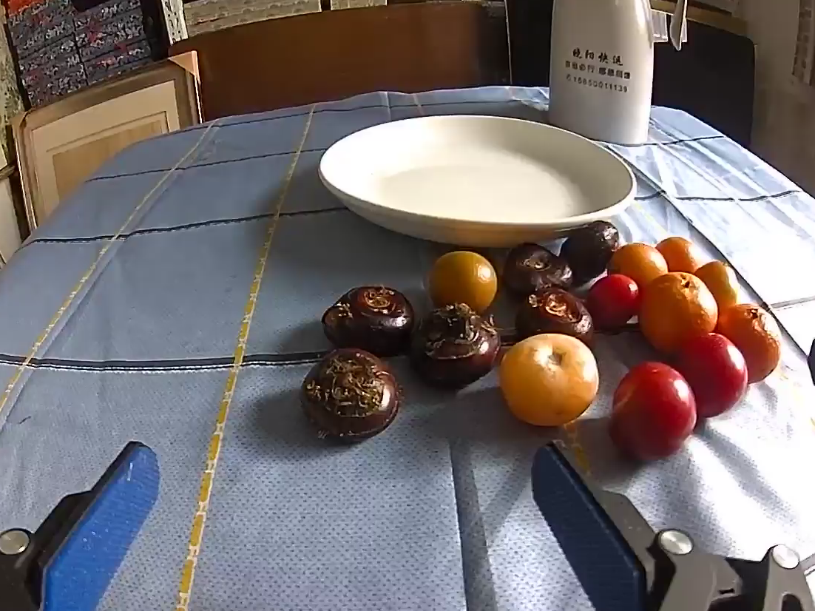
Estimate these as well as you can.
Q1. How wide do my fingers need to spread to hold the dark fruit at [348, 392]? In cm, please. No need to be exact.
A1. 4 centimeters

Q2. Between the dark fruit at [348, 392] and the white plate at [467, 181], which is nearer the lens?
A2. the dark fruit

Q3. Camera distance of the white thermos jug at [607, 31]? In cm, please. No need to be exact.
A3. 38 centimeters

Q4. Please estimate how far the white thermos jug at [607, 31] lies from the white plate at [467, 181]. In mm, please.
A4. 287 millimeters

